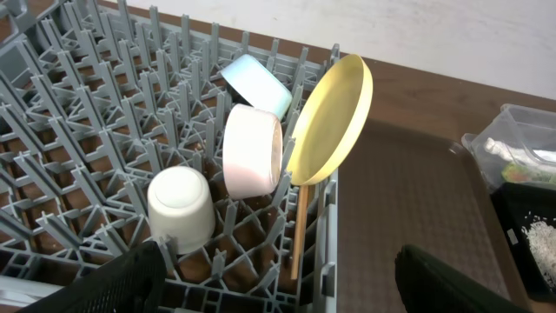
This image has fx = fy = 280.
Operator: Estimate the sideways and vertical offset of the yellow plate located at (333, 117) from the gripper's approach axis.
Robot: Right 74 millimetres; down 54 millimetres.
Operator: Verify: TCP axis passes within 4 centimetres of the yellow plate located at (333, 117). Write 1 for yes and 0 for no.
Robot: 0
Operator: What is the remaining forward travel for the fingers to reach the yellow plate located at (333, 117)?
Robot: 312 millimetres.
